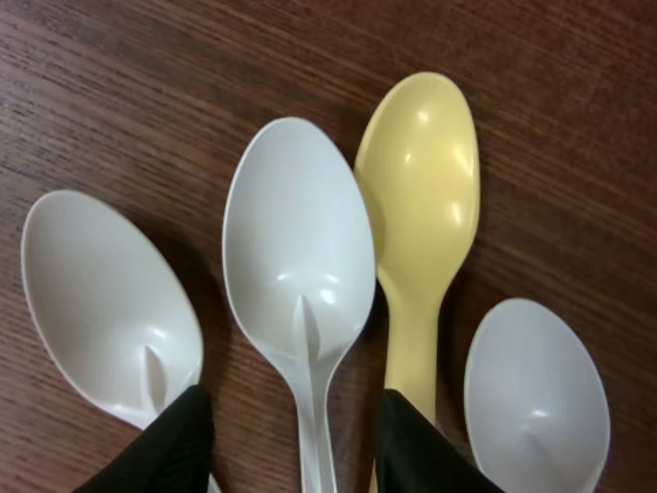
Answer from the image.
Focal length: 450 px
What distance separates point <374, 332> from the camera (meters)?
About 0.122m from the camera.

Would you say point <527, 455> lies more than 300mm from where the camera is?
No.

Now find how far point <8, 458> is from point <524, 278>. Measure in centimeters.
That's roughly 14.8cm.

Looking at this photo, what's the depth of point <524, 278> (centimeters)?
12.7cm, roughly.

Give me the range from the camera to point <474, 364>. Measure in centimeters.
Somewhere near 11.5cm.

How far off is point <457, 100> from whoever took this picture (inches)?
4.6in from the camera.

